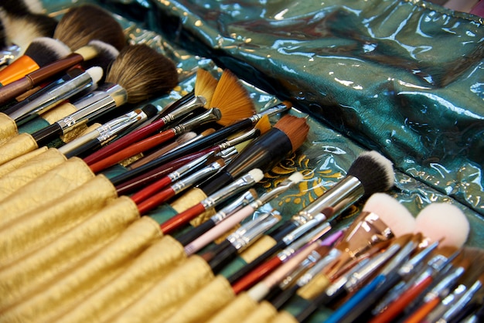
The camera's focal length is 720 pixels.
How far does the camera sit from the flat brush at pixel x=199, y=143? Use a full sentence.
The depth of the flat brush at pixel x=199, y=143 is 0.437 m.
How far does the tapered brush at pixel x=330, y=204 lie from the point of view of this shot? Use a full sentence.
From the viewpoint of this photo, the tapered brush at pixel x=330, y=204 is 0.405 m away.
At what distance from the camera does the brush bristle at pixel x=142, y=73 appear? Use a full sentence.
The camera sees the brush bristle at pixel x=142, y=73 at a depth of 0.481 m.
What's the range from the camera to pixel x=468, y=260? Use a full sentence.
In camera coordinates, pixel x=468, y=260 has a depth of 0.371 m.
